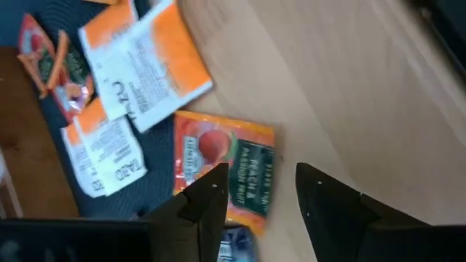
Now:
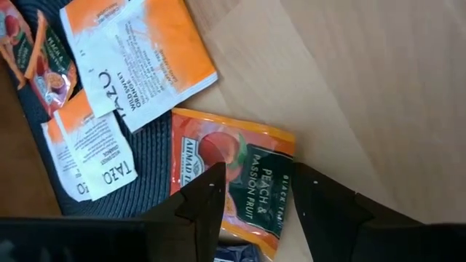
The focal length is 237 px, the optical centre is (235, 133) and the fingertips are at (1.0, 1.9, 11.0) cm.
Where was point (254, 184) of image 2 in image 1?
[243, 172]
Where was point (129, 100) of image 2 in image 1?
[139, 105]
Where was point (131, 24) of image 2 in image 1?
[140, 41]
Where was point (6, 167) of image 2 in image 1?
[30, 168]
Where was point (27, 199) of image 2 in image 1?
[48, 197]
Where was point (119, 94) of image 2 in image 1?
[130, 101]
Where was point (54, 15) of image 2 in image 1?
[74, 33]
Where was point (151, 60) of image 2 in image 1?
[157, 70]
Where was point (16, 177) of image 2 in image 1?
[38, 177]
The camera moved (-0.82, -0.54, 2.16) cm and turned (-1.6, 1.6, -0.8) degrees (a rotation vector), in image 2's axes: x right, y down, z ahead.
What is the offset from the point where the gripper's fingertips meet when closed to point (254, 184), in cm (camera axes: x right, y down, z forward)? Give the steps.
Same point in image 1: (243, 172)
Lens distortion: small
Corrected for the turn = (243, 172) rotated by (1.6, -1.6, 0.8) degrees = (236, 165)
Parallax in y = 165 - 184 = -19 px
Pixels from centre = 165 - 133 = 32 px
Depth = (focal length * move down - pixels from centre * move ahead) / parallax = (237 * (-0.54) - 32 * 2.16) / (-19) = (-127.98 - 69.12) / (-19) = -197.1 / (-19) = 10.4 cm
Right of the camera = (x - centre x) * depth / focal length = (254 - 235) * 10.4 / 237 = 0.8 cm
Down from the camera = (y - centre y) * depth / focal length = (184 - 133) * 10.4 / 237 = 2.2 cm
Offset = (right, down, depth) - fingertips = (0.8, 2.2, 10.4) - (1.0, 1.9, 11.0) = (-0.2, 0.3, -0.6) cm
Between the fingers? yes
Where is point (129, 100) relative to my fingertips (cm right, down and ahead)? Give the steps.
Same point in image 1: (139, 105)
Lens distortion: small
Corrected for the turn = (139, 105) rotated by (1.6, -1.6, 0.8) degrees = (131, 96)
Parallax in y = 96 - 100 = -4 px, too small to triangulate
Depth: about 14.1 cm
Right of the camera = (x - centre x) * depth / focal length = (129 - 235) * 14.1 / 237 = -6.3 cm
Down from the camera = (y - centre y) * depth / focal length = (100 - 133) * 14.1 / 237 = -2.0 cm
Offset = (right, down, depth) - fingertips = (-6.3, -2.0, 14.1) - (1.0, 1.9, 11.0) = (-7.3, -3.9, 3.1) cm
Between the fingers? no
